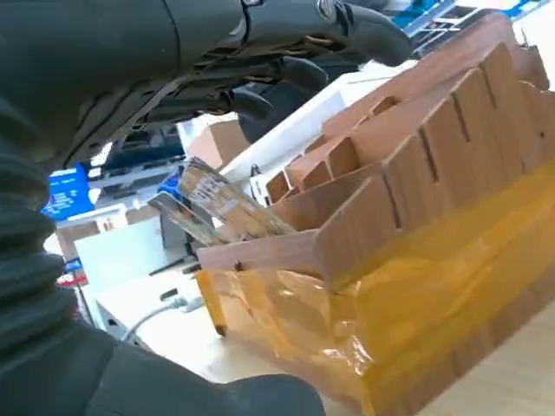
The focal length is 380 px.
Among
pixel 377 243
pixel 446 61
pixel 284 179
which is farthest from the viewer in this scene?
pixel 284 179

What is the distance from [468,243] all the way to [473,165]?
0.033m

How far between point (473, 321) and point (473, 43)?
6.12 inches

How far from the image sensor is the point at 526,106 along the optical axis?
0.168m

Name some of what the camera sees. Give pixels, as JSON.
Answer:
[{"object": "cards", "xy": [220, 203]}]

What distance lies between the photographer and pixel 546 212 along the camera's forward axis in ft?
0.561

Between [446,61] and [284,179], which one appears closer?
[446,61]

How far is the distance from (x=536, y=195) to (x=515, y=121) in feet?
0.120

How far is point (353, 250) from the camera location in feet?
0.405

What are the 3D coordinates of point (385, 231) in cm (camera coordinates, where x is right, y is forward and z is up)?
(3.8, 12.9, -0.8)

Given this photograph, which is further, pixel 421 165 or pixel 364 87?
pixel 364 87

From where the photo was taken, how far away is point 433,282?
0.452 feet

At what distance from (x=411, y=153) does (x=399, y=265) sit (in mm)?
41

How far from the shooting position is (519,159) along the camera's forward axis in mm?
164

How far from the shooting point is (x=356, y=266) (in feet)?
0.408

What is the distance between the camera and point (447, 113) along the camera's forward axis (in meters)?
0.145

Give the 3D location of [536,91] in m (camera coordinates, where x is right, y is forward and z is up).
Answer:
(0.126, 0.172, 0.057)

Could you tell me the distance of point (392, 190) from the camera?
0.430ft
